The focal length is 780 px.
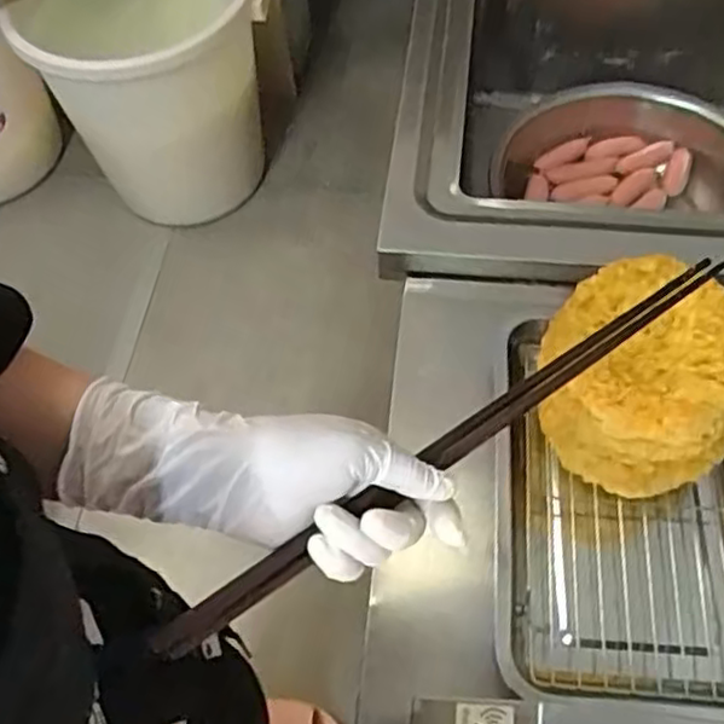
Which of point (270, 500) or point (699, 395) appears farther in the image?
point (699, 395)

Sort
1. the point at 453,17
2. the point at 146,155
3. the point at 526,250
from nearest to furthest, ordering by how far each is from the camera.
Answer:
the point at 526,250 < the point at 453,17 < the point at 146,155

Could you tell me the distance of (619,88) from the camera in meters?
1.10

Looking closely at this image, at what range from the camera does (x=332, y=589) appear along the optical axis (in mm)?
1245

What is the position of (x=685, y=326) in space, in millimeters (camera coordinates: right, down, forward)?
(226, -25, 538)

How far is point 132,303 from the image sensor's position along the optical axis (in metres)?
1.84

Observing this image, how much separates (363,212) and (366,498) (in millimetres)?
1314

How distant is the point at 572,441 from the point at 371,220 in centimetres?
113.7

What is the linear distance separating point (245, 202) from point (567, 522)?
1.28 m

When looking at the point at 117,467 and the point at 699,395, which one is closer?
the point at 117,467

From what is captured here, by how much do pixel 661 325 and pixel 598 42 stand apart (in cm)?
75.9

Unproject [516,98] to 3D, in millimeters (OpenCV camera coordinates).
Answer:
(238, -407, 1177)

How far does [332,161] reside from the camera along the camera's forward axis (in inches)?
66.09

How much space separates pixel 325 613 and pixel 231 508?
3.074 feet

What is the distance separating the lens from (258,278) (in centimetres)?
175.5

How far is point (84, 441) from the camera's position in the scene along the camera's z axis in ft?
1.25

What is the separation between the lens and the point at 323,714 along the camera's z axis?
1227mm

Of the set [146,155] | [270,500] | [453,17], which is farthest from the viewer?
[146,155]

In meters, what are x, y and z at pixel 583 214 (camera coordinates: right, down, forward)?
(0.207, -0.138, 0.717)

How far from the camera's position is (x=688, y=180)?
1.07 meters

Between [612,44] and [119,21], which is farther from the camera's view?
[119,21]

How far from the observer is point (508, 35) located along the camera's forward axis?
1.32 m

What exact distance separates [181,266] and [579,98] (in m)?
1.01
